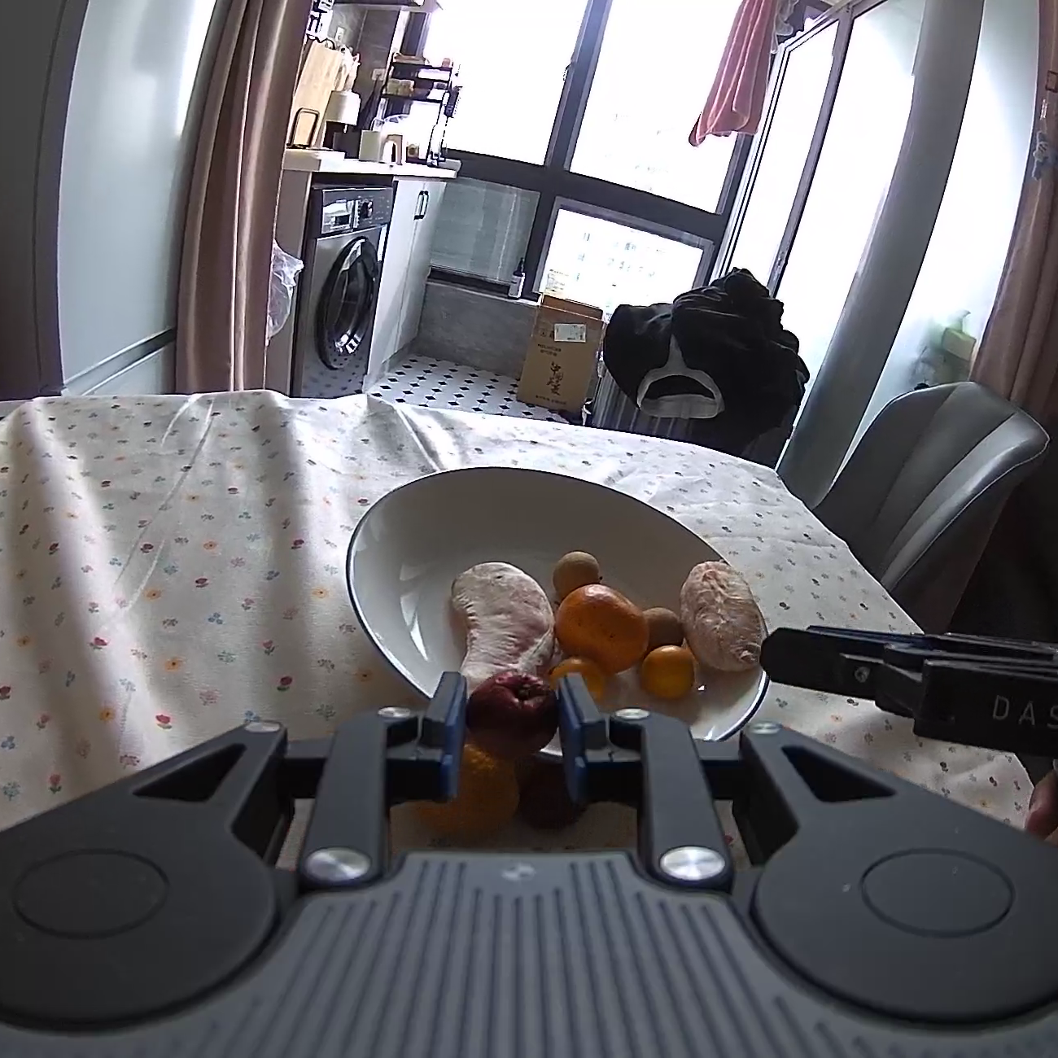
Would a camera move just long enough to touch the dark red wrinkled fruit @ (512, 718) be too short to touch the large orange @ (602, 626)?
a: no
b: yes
b
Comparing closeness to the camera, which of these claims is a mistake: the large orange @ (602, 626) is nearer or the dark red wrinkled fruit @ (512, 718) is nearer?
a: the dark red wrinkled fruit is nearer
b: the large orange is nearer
b
